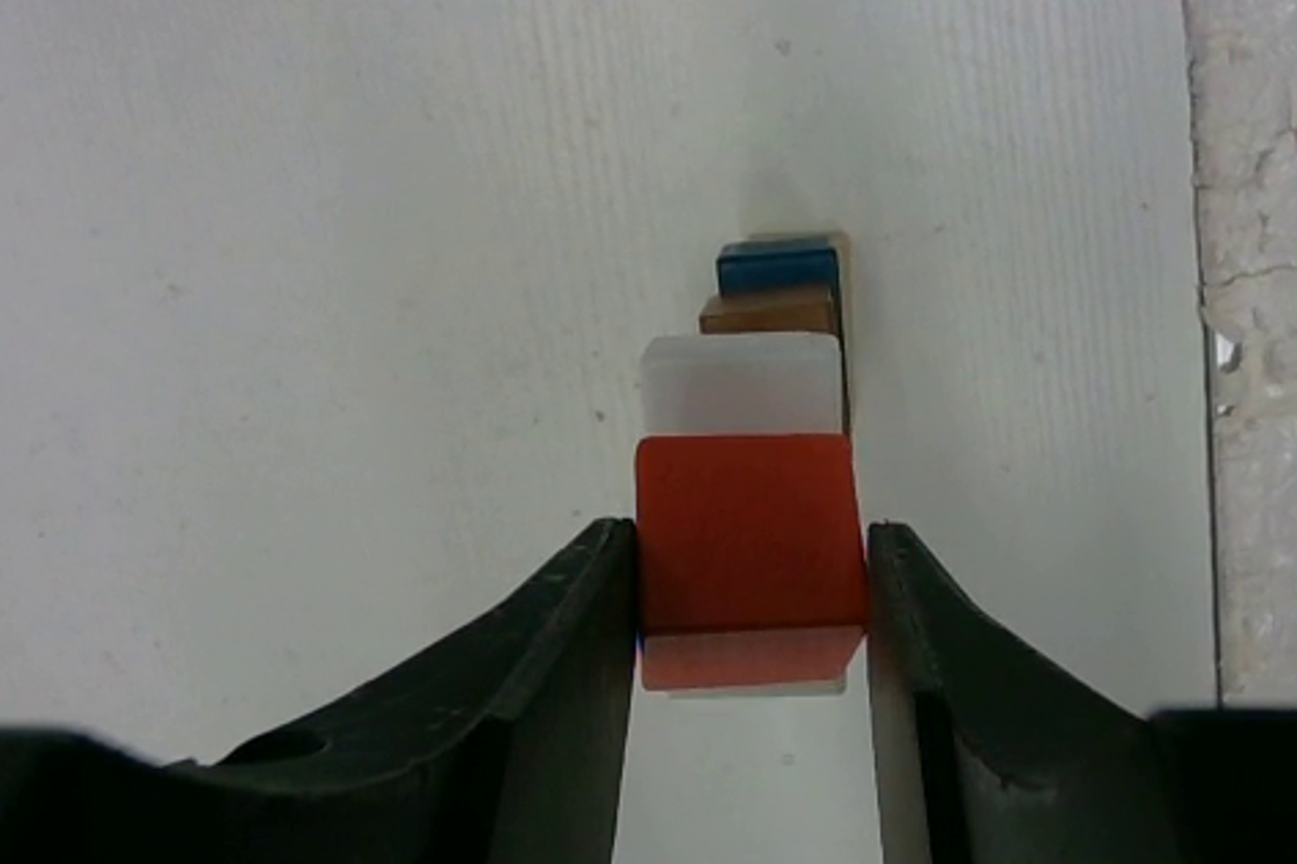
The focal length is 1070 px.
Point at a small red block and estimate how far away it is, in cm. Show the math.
Position in the image: (749, 533)
Edge pixels: (640, 537), (859, 531)
Size in the image = sqrt((859 - 640)^2 + (537 - 531)^2) = 219 px
True size ≈ 2.9 cm
Distance = focal length * true size / size in the image = 1070 * 2.9 / 219 = 14.2 cm
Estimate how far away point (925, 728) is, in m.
0.081
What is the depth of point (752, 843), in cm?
37.1
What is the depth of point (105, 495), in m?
0.337
